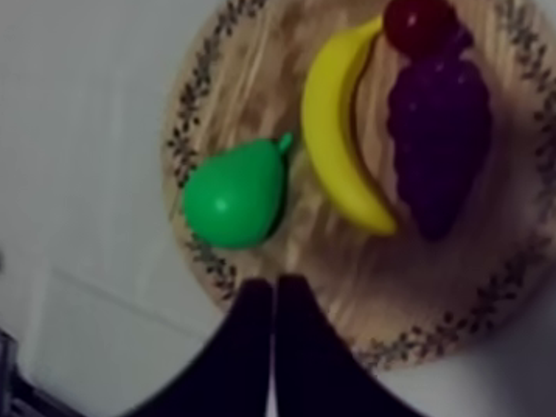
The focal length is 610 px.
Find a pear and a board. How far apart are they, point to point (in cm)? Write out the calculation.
Pear: at (236, 195), depth ≈ 39.2 cm
Board: at (253, 67), depth ≈ 45.7 cm
Offset across the image ≈ 9.3 cm
Depth offset = 45.7 − 39.2 = 6.5 cm
Distance = √(offset across the image² + depth offset²) = √(9.3² + 6.5²) = 11.3 cm
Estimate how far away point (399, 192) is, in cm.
37.1
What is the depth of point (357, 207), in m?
0.385
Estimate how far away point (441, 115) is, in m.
0.347
